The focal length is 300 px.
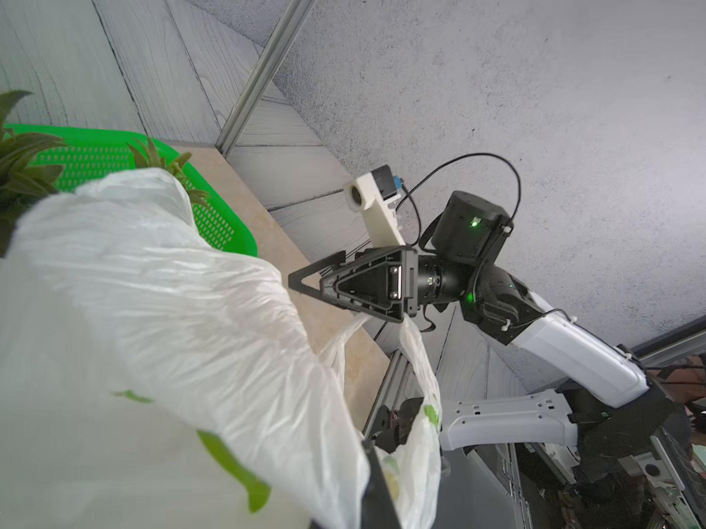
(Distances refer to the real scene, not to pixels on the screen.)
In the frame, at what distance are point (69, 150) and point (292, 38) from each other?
0.544m

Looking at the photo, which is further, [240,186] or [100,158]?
[240,186]

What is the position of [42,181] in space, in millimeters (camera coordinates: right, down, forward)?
(-254, -63, 237)

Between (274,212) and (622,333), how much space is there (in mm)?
885

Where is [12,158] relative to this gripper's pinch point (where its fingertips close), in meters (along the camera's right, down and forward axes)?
(-0.251, -0.129, 0.125)

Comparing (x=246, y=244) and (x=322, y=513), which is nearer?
(x=322, y=513)

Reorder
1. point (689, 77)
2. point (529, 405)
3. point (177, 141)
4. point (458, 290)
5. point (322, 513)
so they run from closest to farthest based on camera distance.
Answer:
point (322, 513) < point (458, 290) < point (529, 405) < point (689, 77) < point (177, 141)

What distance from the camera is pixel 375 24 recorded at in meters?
0.671

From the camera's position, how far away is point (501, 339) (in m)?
0.361

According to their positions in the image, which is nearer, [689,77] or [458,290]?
[458,290]

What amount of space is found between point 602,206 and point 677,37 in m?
0.262

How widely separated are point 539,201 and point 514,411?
0.422 metres

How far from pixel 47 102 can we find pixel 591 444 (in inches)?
36.10

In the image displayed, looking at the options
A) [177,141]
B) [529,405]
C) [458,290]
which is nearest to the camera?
[458,290]

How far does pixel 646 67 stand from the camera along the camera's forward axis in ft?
1.793

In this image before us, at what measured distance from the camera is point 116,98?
1.753 feet

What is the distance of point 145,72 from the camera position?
0.544 metres

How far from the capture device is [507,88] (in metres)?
0.622

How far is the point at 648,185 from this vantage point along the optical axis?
0.587m

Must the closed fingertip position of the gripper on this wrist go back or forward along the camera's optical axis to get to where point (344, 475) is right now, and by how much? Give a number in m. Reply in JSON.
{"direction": "back", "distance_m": 0.018}

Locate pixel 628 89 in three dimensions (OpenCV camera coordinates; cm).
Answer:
(49.0, -29.2, 56.1)

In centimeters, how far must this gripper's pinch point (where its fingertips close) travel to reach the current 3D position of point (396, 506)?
4.6

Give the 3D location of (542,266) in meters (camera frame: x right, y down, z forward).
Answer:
(0.432, 0.007, 0.691)

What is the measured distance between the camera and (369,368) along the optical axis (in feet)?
2.294

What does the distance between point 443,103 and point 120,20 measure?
59.2 cm

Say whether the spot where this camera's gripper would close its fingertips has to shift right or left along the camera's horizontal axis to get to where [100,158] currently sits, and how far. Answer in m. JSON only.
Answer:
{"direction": "left", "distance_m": 0.358}

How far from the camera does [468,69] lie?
2.086 feet
